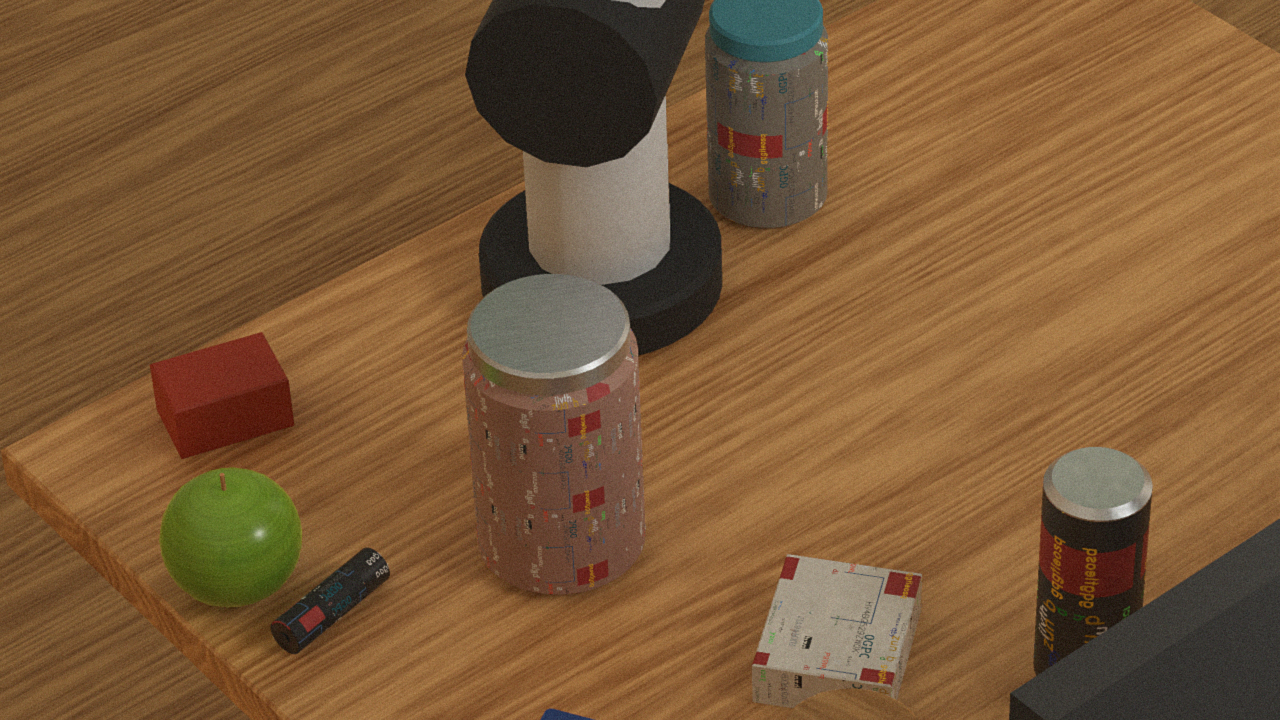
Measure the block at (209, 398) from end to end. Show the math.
Physical size ~ 7.4 cm
Opposite edges: (159, 413), (286, 376)
Size in pixels = sqrt((286 - 159)**2 + (413 - 376)**2) = 132 px
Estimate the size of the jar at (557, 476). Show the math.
Physical size ~ 17.0 cm
Opposite edges: (545, 274), (564, 594)
Size in pixels = sqrt((564 - 545)**2 + (594 - 274)**2) = 321 px
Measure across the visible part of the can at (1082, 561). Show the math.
Physical size ~ 5.2 cm
Opposite edges: (1039, 559), (1145, 565)
Size in pixels = sqrt((1145 - 1039)**2 + (565 - 559)**2) = 106 px
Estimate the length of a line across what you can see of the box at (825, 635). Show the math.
Physical size ~ 7.5 cm
Opposite edges: (764, 627), (910, 648)
Size in pixels = sqrt((910 - 764)**2 + (648 - 627)**2) = 148 px
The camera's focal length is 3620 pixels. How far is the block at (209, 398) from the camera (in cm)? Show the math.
Depth = focal length * physical size / size in pixels = 3620 * 7.4 / 132 = 202.9 cm
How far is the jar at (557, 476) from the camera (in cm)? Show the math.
Depth = focal length * physical size / size in pixels = 3620 * 17.0 / 321 = 191.7 cm
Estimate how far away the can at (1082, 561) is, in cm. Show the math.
Depth = focal length * physical size / size in pixels = 3620 * 5.2 / 106 = 177.6 cm
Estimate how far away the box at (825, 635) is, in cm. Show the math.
Depth = focal length * physical size / size in pixels = 3620 * 7.5 / 148 = 183.4 cm
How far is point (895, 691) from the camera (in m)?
1.827
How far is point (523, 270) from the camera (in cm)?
205.8
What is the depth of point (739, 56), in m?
2.057
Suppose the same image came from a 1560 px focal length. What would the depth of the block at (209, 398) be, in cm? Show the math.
Depth = focal length * physical size / size in pixels = 1560 * 7.4 / 132 = 87.5 cm
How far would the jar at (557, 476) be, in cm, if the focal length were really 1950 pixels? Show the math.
Depth = focal length * physical size / size in pixels = 1950 * 17.0 / 321 = 103.3 cm
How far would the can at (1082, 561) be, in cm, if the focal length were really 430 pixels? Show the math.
Depth = focal length * physical size / size in pixels = 430 * 5.2 / 106 = 21.1 cm
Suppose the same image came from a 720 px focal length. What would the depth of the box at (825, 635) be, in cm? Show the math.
Depth = focal length * physical size / size in pixels = 720 * 7.5 / 148 = 36.5 cm
